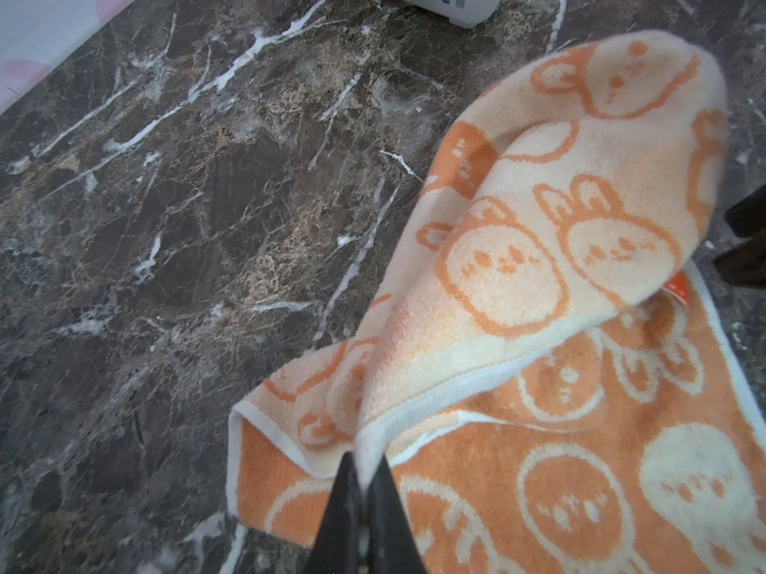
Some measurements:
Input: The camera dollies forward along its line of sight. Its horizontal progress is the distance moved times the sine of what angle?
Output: 18°.
